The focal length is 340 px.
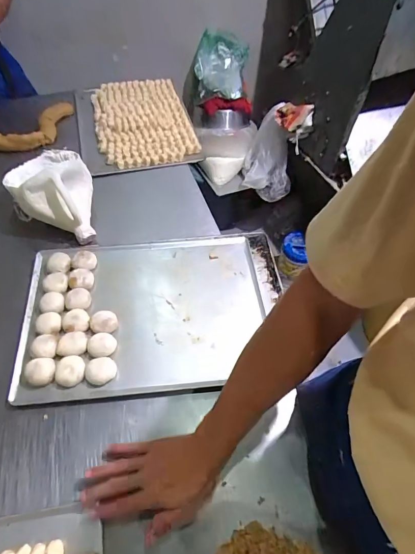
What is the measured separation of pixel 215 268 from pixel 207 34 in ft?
4.050

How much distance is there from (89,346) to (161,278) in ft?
0.679

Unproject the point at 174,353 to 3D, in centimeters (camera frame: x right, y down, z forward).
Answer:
(-6.1, 14.1, 62.5)

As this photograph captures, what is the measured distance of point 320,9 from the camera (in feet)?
4.251

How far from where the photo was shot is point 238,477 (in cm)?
51.5

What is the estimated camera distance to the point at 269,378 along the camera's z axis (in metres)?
0.432

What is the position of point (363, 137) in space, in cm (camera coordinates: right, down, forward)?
(58.7, -52.2, 136.6)

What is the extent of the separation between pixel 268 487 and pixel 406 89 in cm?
139.6

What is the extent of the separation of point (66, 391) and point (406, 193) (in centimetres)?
55.7

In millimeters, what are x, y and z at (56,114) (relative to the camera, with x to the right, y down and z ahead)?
(-498, -529, 1145)

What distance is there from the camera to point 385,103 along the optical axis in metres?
1.327

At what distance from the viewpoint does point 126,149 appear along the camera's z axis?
1.024 m

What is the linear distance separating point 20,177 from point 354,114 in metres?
1.077

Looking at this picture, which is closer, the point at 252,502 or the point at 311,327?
the point at 311,327

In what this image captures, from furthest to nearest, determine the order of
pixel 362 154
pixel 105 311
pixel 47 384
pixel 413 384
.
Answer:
pixel 362 154 → pixel 105 311 → pixel 47 384 → pixel 413 384

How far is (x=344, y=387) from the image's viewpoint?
0.566m

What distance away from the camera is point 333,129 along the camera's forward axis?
144.2 cm

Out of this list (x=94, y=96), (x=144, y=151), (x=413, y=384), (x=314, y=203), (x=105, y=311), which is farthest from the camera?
(x=314, y=203)

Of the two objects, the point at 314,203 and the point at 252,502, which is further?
the point at 314,203

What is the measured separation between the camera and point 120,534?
0.474 m

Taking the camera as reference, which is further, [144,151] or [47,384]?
[144,151]

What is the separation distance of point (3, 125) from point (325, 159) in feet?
4.251

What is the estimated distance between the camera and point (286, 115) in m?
1.452
